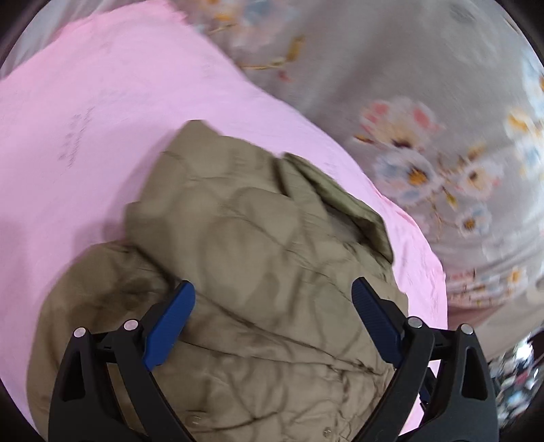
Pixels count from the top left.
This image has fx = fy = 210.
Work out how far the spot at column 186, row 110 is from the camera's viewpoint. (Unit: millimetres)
The depth of the spot at column 186, row 110 is 247 millimetres.
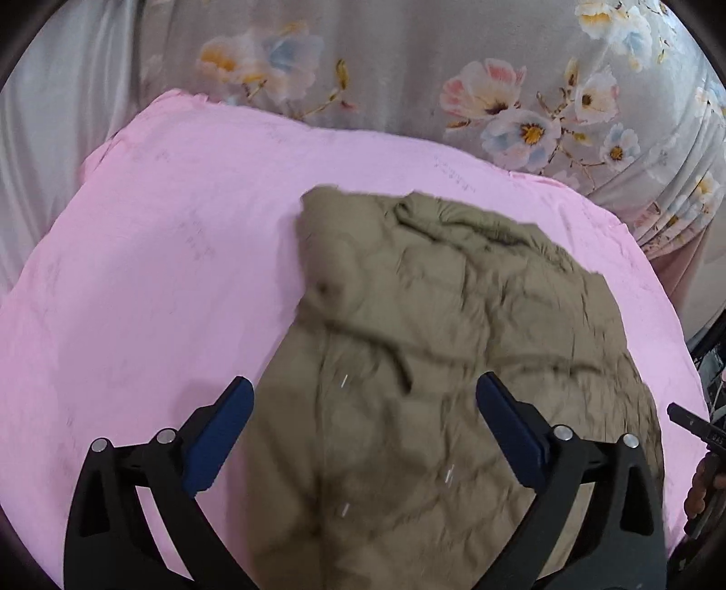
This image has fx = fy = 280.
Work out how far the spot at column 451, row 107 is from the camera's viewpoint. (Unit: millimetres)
The depth of the spot at column 451, row 107 is 483 millimetres.
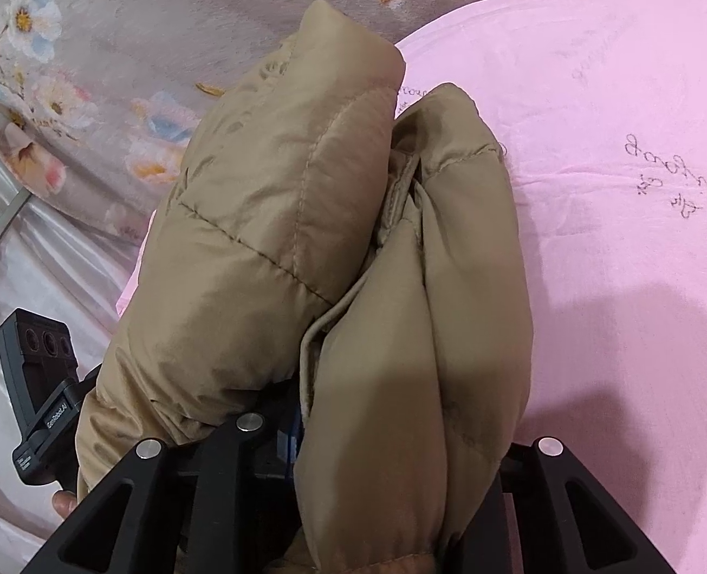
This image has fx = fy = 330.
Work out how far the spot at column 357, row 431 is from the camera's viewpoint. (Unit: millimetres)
The depth of the spot at column 357, row 431 is 61 millimetres.
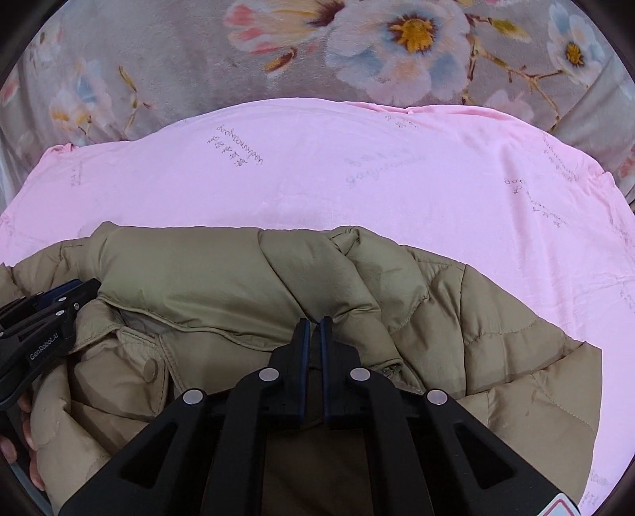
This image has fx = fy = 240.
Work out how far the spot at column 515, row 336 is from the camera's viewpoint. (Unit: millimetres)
The depth of the spot at column 515, row 336 is 94 millimetres.
